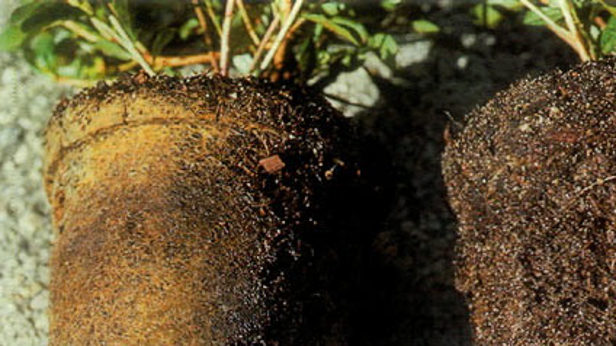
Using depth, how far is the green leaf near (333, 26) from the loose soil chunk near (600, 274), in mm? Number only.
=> 138
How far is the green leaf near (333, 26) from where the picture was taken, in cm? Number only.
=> 50
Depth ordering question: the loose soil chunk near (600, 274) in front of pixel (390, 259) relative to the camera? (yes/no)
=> yes
